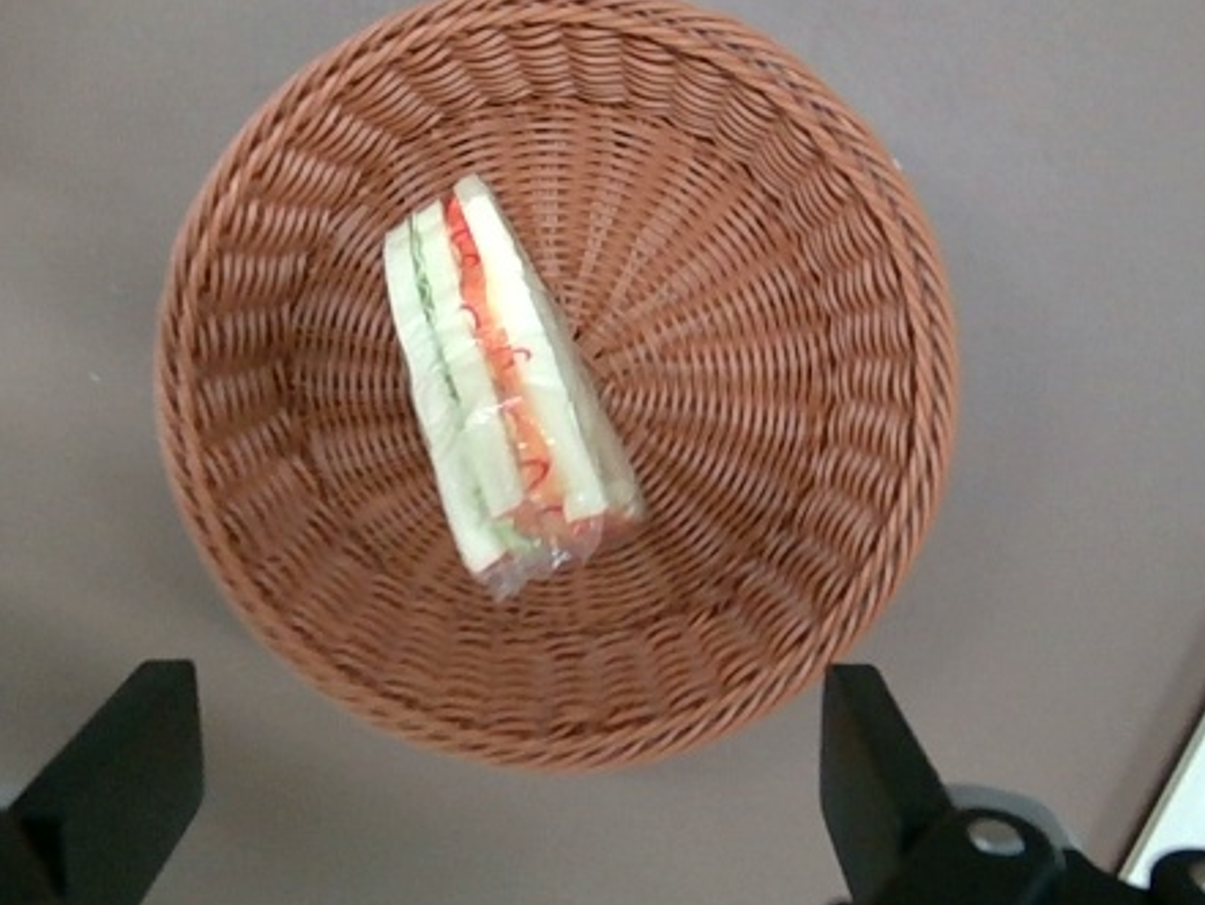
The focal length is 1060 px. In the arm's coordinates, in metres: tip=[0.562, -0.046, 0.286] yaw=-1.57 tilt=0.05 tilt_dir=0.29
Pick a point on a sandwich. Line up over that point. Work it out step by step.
Sandwich: pixel (504, 392)
Going straight down, the gripper lands at: (562, 449)
Error right in the picture ~ -0.020 m
Error up in the picture ~ 0.015 m
Picture right, in the arm's axes = (cos(yaw), sin(yaw)) = (cos(-1.57), sin(-1.57)) = (0.001, -1.000)
Picture up, in the arm's axes = (-sin(yaw), cos(yaw)) = (1.000, 0.001)
Move = error right * picture right + error up * picture up = -0.020 * (0.001, -1.000) + 0.015 * (1.000, 0.001) = (0.015, 0.020) m
Goal = tip + move = (0.562, -0.046) + (0.015, 0.020) = (0.577, -0.026) m
Length of the move = sqrt(0.015**2 + 0.020**2) = 0.025 m
Lined up to begin with (within 0.02 m)? 0.025 >= 0.02, so no
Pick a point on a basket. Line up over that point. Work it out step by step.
Basket: pixel (810, 493)
Going straight down, the gripper lands at: (562, 449)
Error right in the picture ~ 0.095 m
Error up in the picture ~ -0.041 m
Picture right, in the arm's axes = (cos(yaw), sin(yaw)) = (cos(-1.57), sin(-1.57)) = (0.001, -1.000)
Picture up, in the arm's axes = (-sin(yaw), cos(yaw)) = (1.000, 0.001)
Move = error right * picture right + error up * picture up = 0.095 * (0.001, -1.000) + (-0.041) * (1.000, 0.001) = (-0.041, -0.095) m
Goal = tip + move = (0.562, -0.046) + (-0.041, -0.095) = (0.521, -0.141) m
Length of the move = sqrt((-0.041)**2 + (-0.095)**2) = 0.103 m
Lined up to begin with (within 0.02 m)? 0.103 >= 0.02, so no
